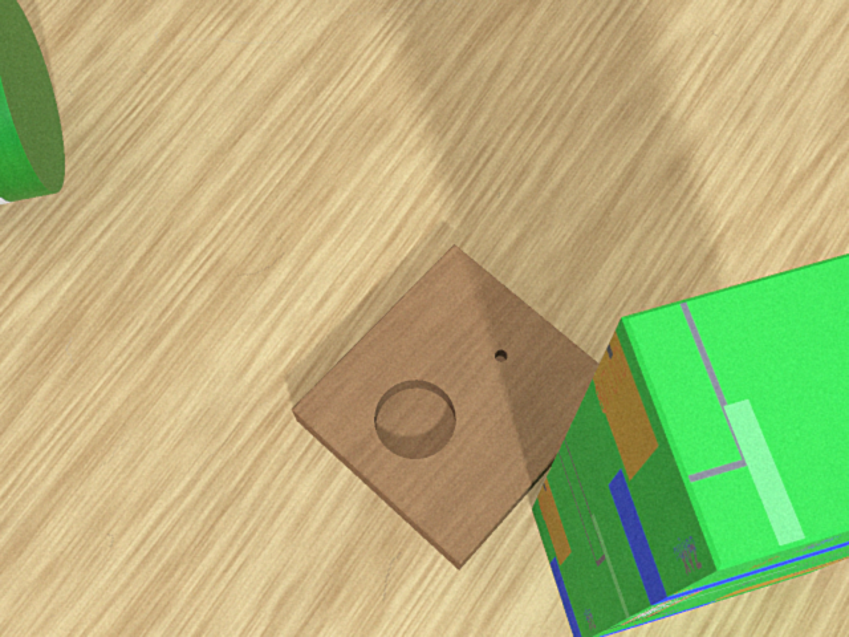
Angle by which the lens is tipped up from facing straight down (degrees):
20
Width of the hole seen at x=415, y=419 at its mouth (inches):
1.0
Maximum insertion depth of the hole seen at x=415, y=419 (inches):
0.4
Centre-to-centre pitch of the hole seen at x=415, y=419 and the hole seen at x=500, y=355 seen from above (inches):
1.4
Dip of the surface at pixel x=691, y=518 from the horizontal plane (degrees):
89
